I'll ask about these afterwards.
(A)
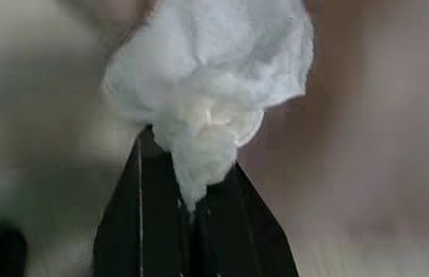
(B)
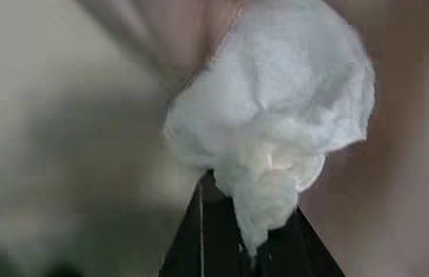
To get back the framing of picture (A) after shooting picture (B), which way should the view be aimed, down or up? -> Down
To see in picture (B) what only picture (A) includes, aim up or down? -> Down
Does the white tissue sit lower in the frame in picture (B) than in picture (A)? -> Yes
